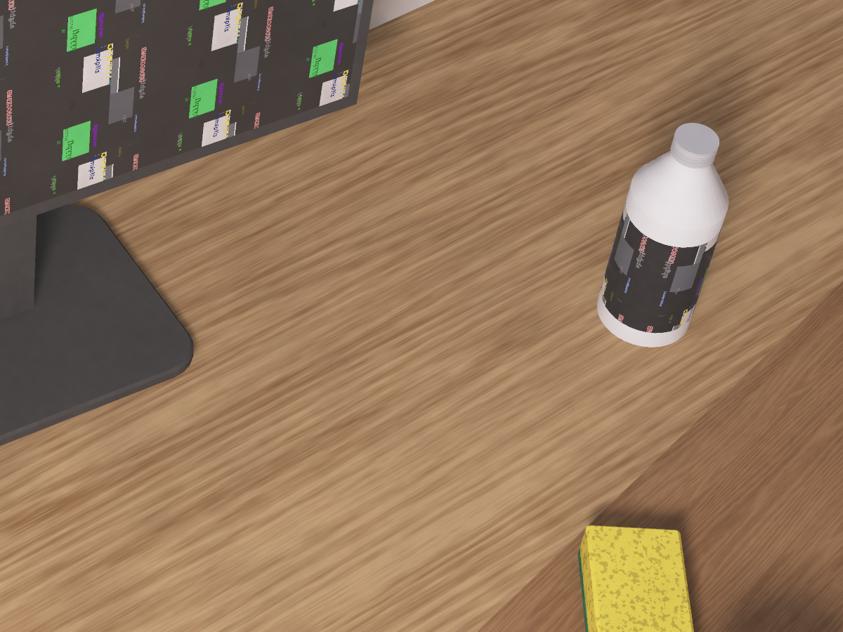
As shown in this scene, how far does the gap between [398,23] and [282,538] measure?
0.52 metres

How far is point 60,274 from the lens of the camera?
5.338ft

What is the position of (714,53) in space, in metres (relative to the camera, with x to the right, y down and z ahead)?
(0.233, -0.208, 1.897)

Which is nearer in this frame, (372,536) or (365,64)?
(372,536)

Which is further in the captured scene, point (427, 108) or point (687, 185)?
point (427, 108)

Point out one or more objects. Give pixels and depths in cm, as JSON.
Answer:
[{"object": "bottle", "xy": [664, 241], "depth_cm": 159.7}]

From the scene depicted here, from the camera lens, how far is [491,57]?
1857 mm

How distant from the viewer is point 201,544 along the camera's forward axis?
4.935 ft

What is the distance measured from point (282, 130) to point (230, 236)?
118mm

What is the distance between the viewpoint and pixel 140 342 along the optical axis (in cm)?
159.6

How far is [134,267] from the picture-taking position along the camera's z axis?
5.384ft

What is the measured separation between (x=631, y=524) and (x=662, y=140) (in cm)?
37.5

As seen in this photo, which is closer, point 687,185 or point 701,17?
point 687,185

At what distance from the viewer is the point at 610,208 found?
1761mm

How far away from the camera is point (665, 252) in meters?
1.60

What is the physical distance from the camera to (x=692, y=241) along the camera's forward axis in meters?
1.60

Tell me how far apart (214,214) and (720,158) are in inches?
15.51

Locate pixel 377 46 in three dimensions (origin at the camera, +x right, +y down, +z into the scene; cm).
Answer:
(-3.4, -20.8, 184.6)
